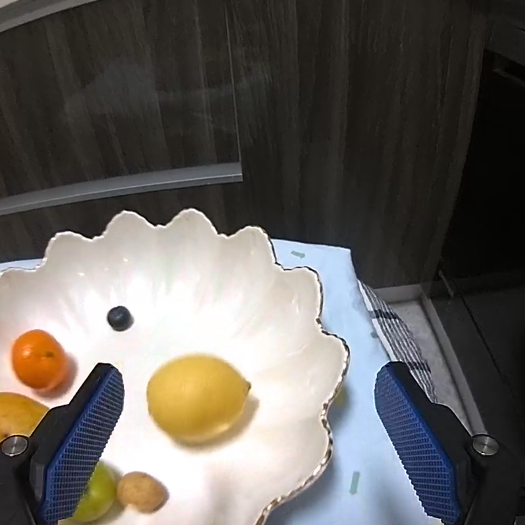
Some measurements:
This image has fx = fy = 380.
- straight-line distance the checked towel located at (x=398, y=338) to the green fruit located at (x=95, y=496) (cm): 24.9
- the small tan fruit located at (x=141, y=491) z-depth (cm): 18.8
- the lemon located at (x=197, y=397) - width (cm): 5.7
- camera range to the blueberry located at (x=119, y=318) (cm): 30.2
